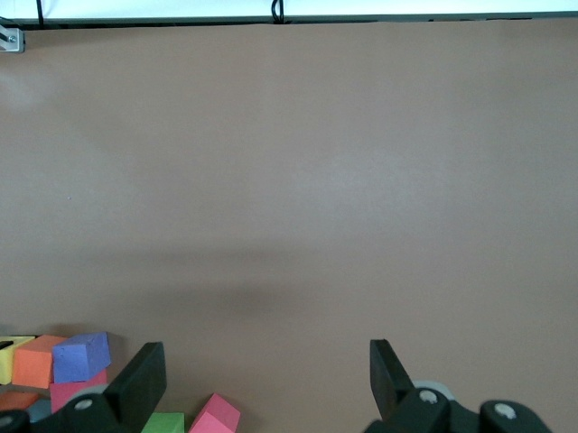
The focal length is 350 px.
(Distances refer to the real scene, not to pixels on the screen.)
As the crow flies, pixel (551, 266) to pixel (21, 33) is 1016 mm.
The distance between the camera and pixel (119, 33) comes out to 618 mm.
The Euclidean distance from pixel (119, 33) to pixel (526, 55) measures 708 mm.
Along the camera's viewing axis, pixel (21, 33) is 622 mm out.
